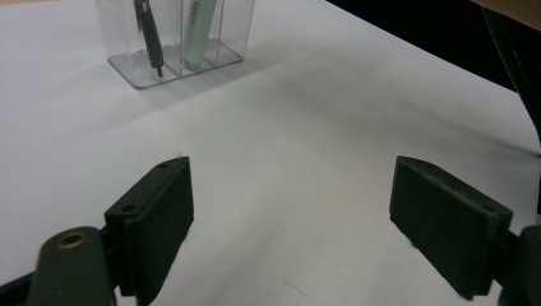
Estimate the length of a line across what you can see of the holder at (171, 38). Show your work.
Physical size ≈ 13.0 cm
Edges: (103, 43), (245, 43)
Size in the image = 245 - 103 = 142 px
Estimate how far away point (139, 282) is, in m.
0.067
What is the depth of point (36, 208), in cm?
14.8
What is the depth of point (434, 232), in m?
0.080
